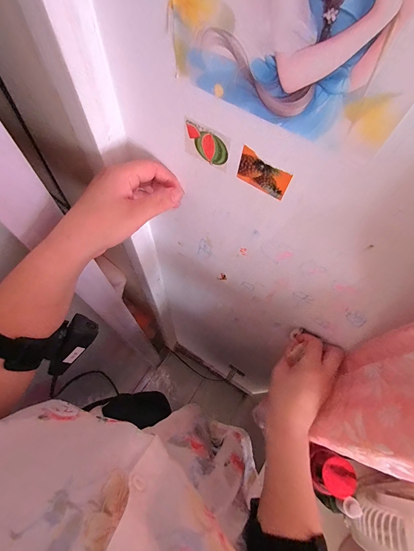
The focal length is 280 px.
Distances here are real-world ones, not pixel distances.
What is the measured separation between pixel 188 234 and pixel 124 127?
0.154 metres

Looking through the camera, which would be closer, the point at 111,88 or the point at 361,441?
the point at 111,88

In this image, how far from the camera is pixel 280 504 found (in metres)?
0.310

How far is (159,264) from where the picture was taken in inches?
21.64

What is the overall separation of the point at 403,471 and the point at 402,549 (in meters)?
0.159

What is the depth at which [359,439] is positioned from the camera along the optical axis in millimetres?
314

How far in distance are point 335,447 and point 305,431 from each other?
56 millimetres

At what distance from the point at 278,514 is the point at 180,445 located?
130 mm

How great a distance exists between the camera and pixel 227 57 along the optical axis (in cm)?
17.2

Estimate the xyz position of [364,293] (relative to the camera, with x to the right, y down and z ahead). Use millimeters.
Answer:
(155, 18, 273)

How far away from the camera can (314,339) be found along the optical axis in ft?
1.270

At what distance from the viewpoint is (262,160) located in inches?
8.52

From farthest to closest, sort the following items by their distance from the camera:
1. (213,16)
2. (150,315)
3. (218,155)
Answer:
(150,315)
(218,155)
(213,16)

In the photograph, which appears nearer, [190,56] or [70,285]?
[190,56]

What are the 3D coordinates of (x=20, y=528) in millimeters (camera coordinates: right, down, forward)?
(-110, 149, 163)

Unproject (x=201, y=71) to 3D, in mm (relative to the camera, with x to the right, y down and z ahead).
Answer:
(-4, -139, 188)

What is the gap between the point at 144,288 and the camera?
0.595m

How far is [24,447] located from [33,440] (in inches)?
0.45

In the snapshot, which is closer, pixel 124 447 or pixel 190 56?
pixel 190 56

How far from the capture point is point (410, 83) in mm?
133

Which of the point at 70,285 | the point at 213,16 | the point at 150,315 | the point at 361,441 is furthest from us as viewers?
the point at 150,315

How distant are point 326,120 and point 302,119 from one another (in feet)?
0.048

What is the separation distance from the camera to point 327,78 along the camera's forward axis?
151 mm
